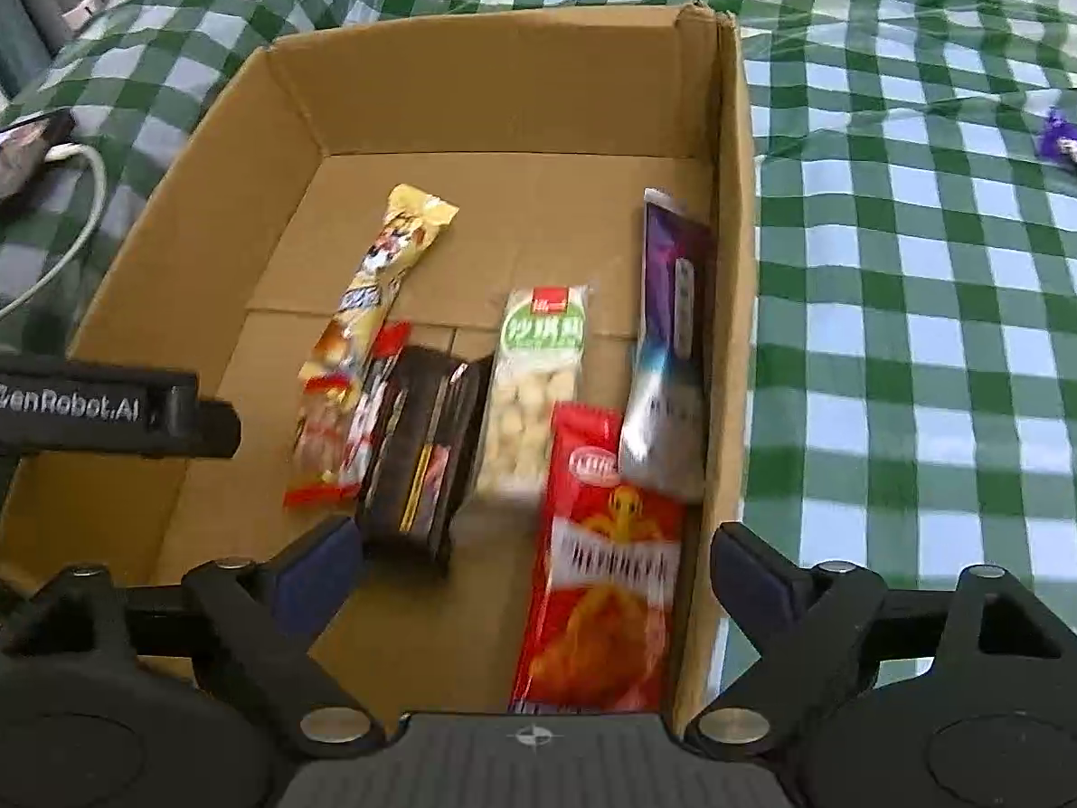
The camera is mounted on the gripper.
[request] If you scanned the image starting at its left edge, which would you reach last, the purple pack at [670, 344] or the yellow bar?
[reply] The purple pack
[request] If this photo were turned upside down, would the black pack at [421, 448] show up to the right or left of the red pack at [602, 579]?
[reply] Right
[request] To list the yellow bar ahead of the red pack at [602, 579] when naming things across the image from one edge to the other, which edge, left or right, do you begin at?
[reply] Left
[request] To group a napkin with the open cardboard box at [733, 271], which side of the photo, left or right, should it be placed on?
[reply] Right
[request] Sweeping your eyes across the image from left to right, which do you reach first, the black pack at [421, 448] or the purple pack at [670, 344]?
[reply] The black pack
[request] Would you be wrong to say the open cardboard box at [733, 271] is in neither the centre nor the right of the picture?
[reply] Yes
